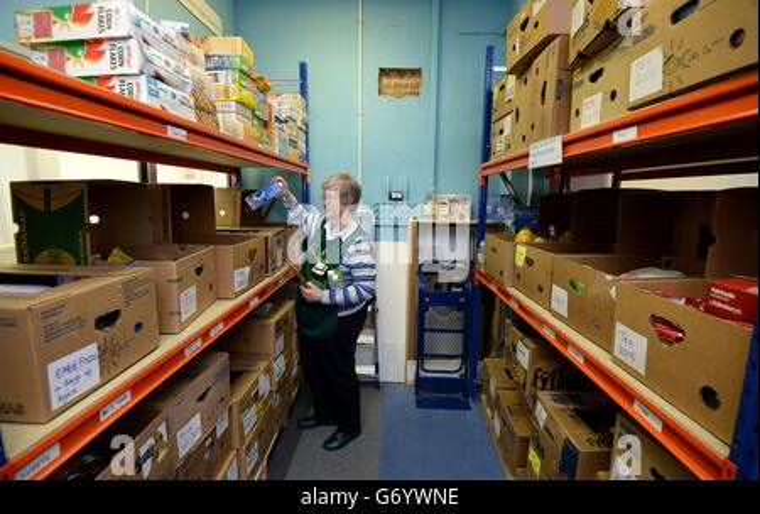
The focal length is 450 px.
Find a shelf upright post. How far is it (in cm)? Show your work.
Pixel: (480, 220)
Edges: (470, 396), (490, 44)
Apparent span = sqrt((490 - 470)**2 + (396 - 44)**2) = 353 px
True span ~ 233.6 cm
Depth = focal length * true span / apparent span = 450 * 233.6 / 353 = 297.8 cm
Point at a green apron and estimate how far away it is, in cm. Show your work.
Pixel: (325, 279)
Edges: (313, 337), (326, 220)
Apparent span = sqrt((326 - 313)**2 + (337 - 220)**2) = 118 px
True span ~ 64.0 cm
Depth = focal length * true span / apparent span = 450 * 64.0 / 118 = 244.1 cm
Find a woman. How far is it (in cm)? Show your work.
Pixel: (333, 305)
Edges: (333, 176), (333, 450)
Apparent span = 450 - 176 = 274 px
True span ~ 150.8 cm
Depth = focal length * true span / apparent span = 450 * 150.8 / 274 = 247.7 cm
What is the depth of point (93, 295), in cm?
113.5
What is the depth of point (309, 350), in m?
2.621
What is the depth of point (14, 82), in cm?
93.9
